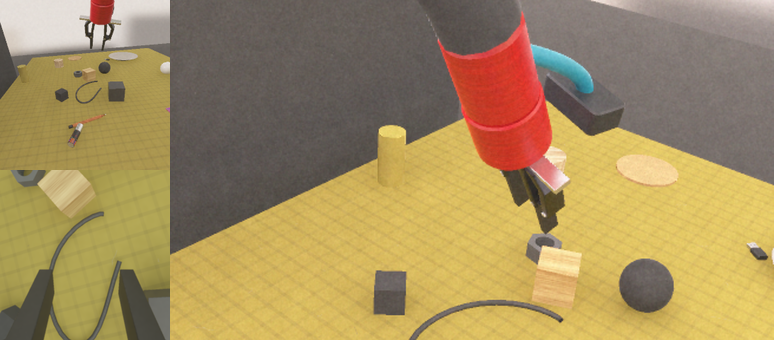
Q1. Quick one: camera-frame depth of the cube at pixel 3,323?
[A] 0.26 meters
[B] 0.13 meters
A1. [A] 0.26 meters

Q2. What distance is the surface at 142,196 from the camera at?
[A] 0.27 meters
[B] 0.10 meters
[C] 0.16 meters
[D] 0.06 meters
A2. [A] 0.27 meters

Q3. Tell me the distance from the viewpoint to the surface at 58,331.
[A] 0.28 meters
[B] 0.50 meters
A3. [A] 0.28 meters

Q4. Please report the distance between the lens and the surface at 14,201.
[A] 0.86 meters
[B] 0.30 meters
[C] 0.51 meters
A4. [B] 0.30 meters

